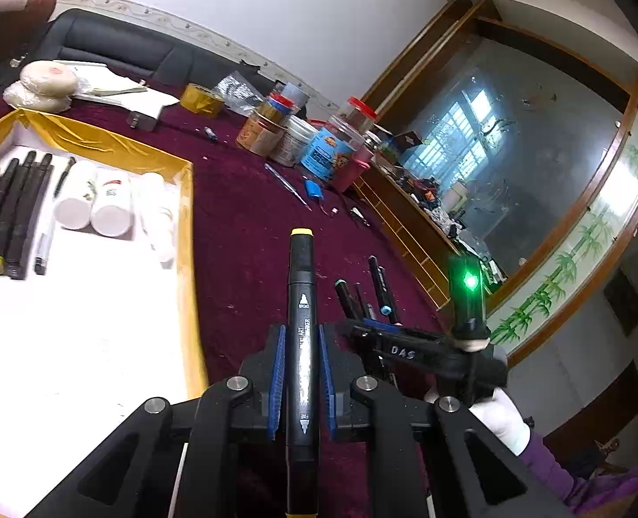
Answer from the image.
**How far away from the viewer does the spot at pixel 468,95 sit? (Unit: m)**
1.233

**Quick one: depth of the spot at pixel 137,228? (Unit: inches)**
7.5

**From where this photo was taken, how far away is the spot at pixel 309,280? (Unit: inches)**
4.9

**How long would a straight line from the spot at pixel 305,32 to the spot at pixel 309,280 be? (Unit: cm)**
188.6

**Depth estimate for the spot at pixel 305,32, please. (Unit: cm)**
130.2

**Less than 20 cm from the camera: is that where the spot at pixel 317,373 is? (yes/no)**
yes

